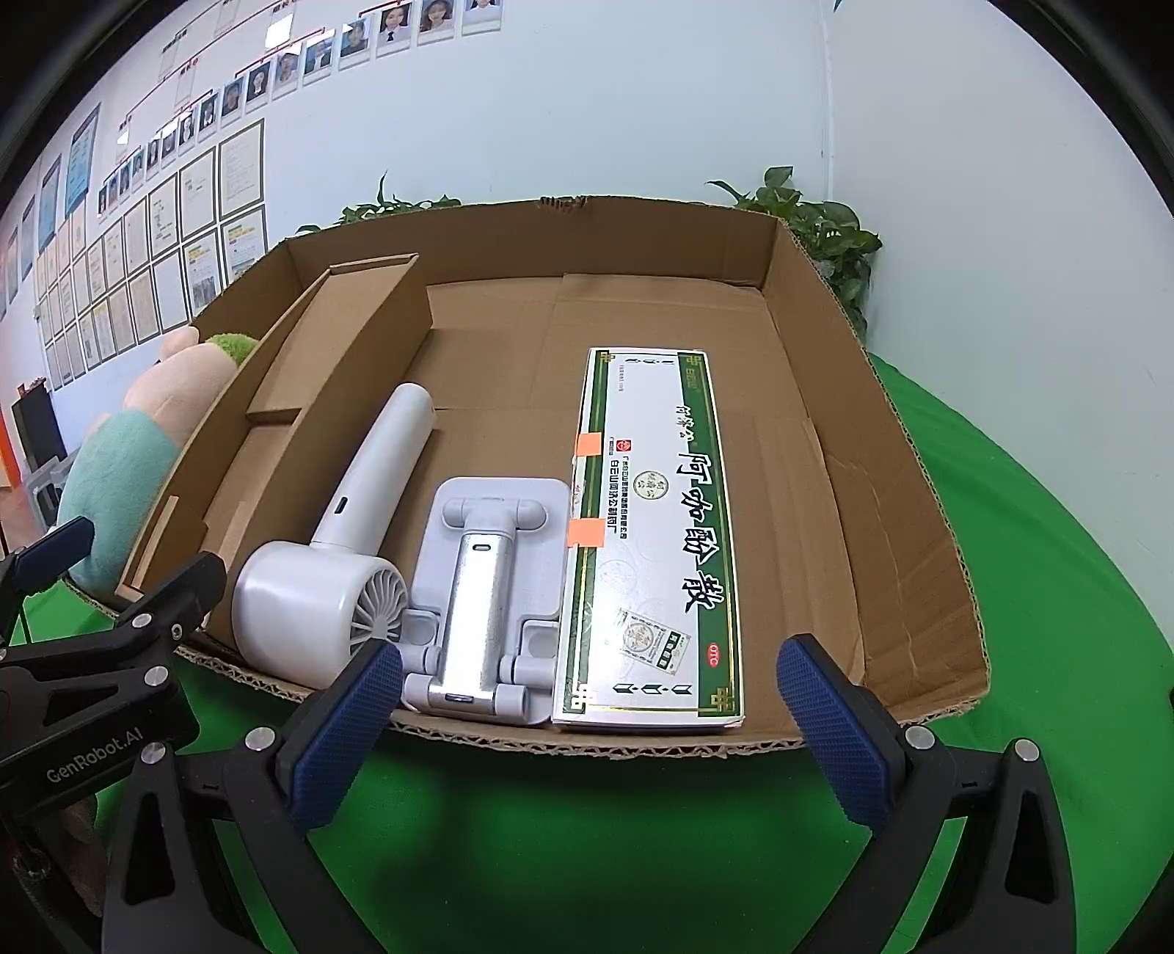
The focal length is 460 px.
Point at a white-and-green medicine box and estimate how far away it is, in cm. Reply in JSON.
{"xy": [652, 529], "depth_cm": 18.1}
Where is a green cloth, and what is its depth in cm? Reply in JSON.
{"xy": [587, 843], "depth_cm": 14.5}
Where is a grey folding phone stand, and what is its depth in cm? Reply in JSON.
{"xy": [483, 579], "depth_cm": 18.6}
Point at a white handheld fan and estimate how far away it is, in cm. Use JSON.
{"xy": [330, 557], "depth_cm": 16.5}
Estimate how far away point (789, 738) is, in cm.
12.1
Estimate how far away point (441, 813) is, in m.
0.152
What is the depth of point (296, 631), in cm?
14.5
